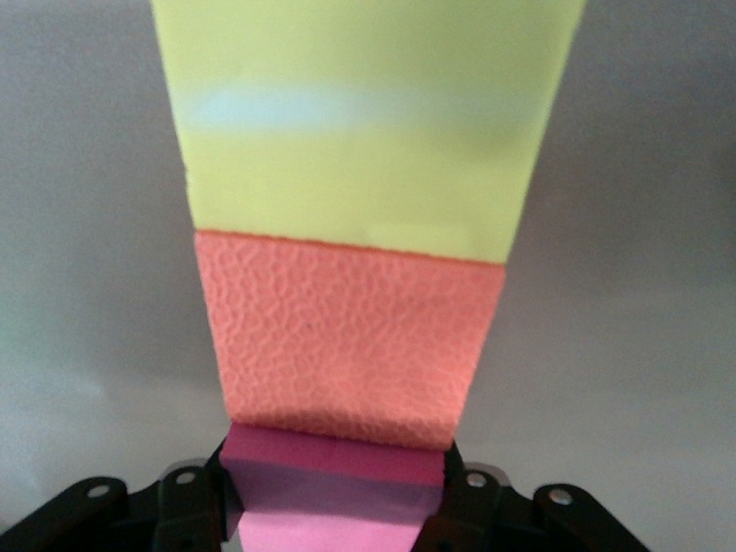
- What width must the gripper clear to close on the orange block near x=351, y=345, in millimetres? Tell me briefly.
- Probably around 64 mm.
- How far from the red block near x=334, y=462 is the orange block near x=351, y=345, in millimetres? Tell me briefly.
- About 33 mm, straight-line.
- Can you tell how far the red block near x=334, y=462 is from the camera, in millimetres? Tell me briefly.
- Depth: 113 mm.
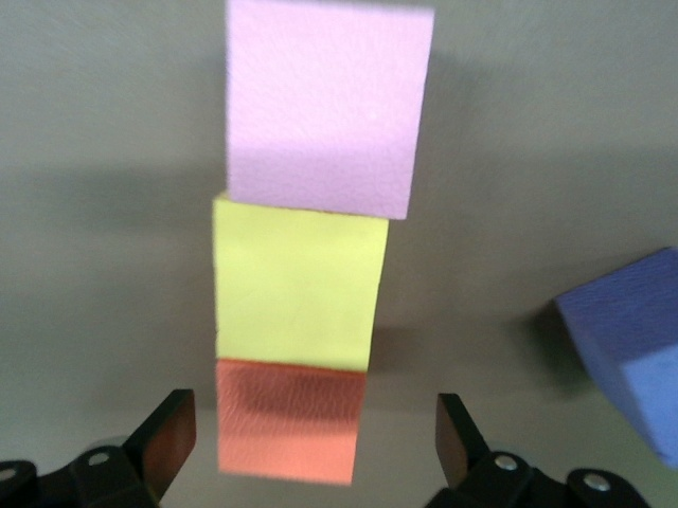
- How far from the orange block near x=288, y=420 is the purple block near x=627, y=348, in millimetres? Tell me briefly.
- About 139 mm, straight-line.
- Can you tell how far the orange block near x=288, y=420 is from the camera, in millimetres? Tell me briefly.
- Depth: 169 mm.
